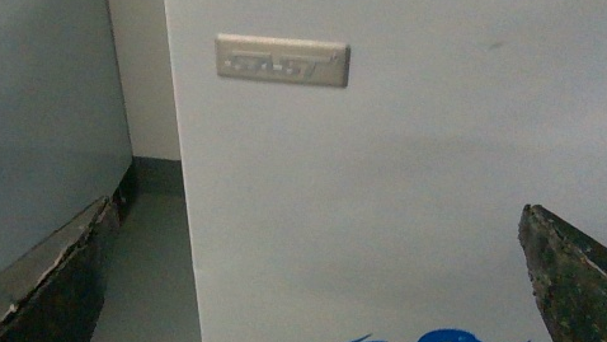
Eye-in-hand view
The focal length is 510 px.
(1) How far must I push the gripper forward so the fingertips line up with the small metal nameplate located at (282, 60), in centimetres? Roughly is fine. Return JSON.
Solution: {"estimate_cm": 18}
